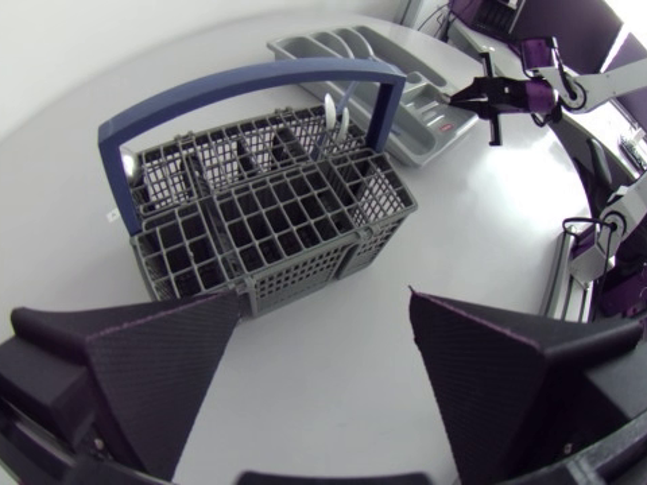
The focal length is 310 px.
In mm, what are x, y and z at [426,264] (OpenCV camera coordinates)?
(128, 29, 366)

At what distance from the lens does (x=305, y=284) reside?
0.277 m

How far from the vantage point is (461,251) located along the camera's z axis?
38.6 centimetres

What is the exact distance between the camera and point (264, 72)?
146 millimetres

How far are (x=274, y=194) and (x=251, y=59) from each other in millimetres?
455

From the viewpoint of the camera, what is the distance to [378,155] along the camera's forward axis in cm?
26.5

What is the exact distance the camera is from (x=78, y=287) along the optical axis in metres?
0.265

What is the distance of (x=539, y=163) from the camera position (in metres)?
0.547

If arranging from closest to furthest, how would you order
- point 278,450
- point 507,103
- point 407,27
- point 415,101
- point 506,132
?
point 278,450 → point 507,103 → point 415,101 → point 506,132 → point 407,27

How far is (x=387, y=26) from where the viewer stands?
0.756 metres

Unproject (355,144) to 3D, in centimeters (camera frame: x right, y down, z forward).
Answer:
(2.9, -9.0, 27.2)

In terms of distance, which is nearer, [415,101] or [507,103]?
[507,103]

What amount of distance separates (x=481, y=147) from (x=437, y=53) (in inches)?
16.55

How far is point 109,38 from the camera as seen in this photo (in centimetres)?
40.0

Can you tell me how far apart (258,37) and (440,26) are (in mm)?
1129

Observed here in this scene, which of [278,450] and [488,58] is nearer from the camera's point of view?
[278,450]

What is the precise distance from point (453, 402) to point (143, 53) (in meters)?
0.756

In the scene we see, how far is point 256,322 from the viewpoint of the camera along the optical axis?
0.972 ft

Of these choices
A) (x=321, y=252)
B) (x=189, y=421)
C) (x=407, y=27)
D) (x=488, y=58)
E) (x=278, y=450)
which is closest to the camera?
(x=189, y=421)

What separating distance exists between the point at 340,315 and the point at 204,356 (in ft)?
0.807

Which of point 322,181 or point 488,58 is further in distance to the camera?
point 488,58

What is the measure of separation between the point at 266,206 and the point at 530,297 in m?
0.389

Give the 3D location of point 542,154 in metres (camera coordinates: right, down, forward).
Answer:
(0.523, -0.202, 0.571)
